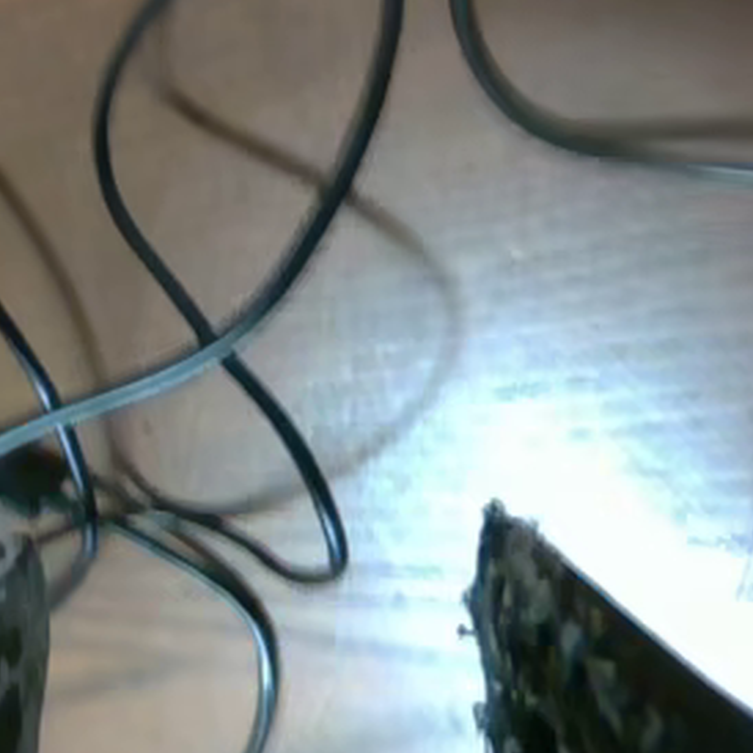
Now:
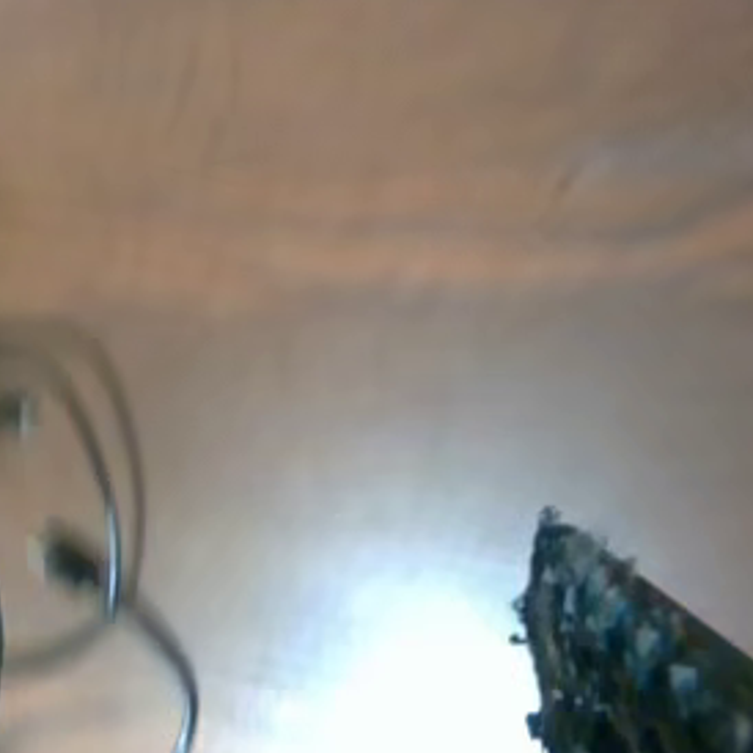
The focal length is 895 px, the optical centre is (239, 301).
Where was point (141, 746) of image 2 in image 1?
[199, 701]
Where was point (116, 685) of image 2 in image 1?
[141, 623]
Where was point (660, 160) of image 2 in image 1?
out of view
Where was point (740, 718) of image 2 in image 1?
on the gripper
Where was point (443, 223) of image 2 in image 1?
out of view
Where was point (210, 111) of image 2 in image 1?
out of view
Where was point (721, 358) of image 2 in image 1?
out of view
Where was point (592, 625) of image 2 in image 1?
on the gripper
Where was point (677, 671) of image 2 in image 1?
on the gripper
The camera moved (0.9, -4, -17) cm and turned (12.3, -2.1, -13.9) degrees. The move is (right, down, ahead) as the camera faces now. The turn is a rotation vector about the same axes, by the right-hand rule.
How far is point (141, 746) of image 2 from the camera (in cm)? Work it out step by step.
In image 1: (199, 701)
Lens distortion: small
Corrected for the turn = (199, 701) rotated by (-12.3, 2.1, 13.9) degrees = (96, 935)
Shift in y = 935 - 746 = 189 px
Pixels from centre = 935 - 301 = 634 px
Depth = (focal length * move down - pixels from centre * move ahead) / shift = (895 * (-4) - 634 * (-17)) / 189 = (-3580 - (-10778)) / 189 = 7198 / 189 = 38.1 cm
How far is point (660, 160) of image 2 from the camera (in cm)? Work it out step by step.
In image 1: out of view, so can't triangulate
Depth ≈ 29.8 cm
